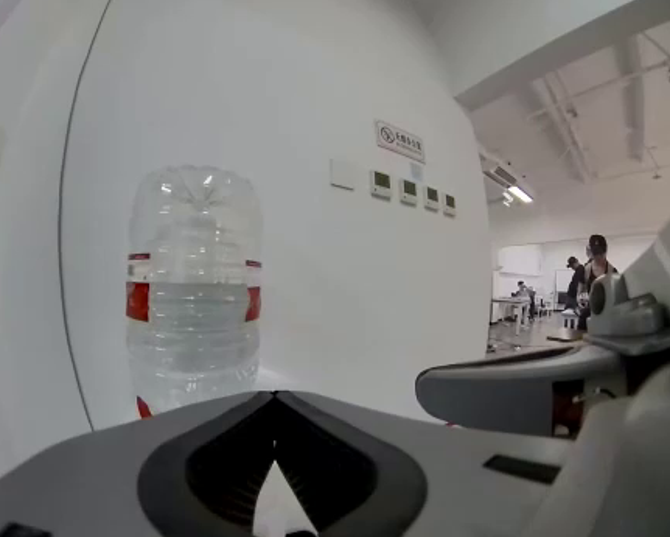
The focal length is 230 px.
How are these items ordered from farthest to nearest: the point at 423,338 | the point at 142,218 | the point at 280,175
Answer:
the point at 423,338 → the point at 280,175 → the point at 142,218

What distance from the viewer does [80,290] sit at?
13.52 inches

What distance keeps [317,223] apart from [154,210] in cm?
47.4

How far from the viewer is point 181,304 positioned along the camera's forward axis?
0.286 metres

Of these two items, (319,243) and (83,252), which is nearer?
(83,252)

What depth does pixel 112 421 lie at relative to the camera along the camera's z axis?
35.7 cm

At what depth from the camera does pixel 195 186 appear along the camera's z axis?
1.034ft

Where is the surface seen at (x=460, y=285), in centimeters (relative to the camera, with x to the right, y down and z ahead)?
(59.8, 7.8, 110.4)

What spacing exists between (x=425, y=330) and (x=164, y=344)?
929mm

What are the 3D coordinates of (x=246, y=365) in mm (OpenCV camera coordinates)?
(-150, 173, 374)

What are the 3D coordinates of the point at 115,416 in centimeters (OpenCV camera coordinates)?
(-52.9, 38.9, 36.4)

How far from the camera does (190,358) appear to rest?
0.288 metres

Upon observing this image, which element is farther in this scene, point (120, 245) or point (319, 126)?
point (319, 126)

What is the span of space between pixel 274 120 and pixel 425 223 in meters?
0.690

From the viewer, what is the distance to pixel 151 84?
1.427ft

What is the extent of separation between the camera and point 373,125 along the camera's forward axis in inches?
33.66

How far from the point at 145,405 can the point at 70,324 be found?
0.314 metres

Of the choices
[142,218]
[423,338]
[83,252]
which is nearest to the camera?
[142,218]

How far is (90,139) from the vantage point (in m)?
0.351

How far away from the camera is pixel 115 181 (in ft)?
1.304

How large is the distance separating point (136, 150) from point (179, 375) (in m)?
0.570

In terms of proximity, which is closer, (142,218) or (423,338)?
(142,218)

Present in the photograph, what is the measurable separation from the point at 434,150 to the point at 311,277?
34.55 inches
